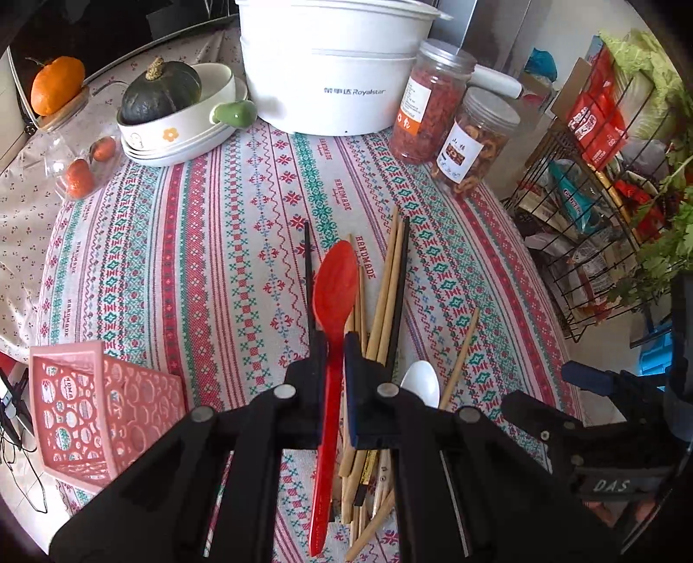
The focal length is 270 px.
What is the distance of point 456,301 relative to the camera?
21.7 cm

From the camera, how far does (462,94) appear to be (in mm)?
194

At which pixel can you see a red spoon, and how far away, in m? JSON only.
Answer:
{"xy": [336, 282], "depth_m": 0.133}

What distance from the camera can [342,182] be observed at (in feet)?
0.861

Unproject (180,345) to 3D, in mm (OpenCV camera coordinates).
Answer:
(-121, 57, 179)

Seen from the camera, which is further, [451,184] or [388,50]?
[451,184]

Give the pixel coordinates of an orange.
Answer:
(56,87)

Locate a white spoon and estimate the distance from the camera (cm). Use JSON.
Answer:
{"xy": [420, 383], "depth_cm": 17.4}

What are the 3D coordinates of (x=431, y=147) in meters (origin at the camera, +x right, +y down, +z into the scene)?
(0.107, -0.139, 0.259)

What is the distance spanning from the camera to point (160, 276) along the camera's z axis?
7.87 inches

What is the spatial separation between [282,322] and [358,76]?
235mm

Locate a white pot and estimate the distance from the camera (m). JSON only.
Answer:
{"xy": [334, 65], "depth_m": 0.192}

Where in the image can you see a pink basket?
[87, 403]

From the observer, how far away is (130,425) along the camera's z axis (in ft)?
0.283

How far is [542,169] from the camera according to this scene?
339 millimetres

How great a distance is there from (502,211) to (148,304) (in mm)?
389

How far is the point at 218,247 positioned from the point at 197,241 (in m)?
0.023

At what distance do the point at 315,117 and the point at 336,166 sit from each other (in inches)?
2.41

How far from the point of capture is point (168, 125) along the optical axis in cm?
19.5

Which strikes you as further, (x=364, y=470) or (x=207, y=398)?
(x=207, y=398)

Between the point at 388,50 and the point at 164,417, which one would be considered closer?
the point at 164,417

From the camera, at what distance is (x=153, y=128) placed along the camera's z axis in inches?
7.47

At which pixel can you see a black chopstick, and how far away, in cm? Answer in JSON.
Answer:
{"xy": [309, 269], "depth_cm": 21.7}
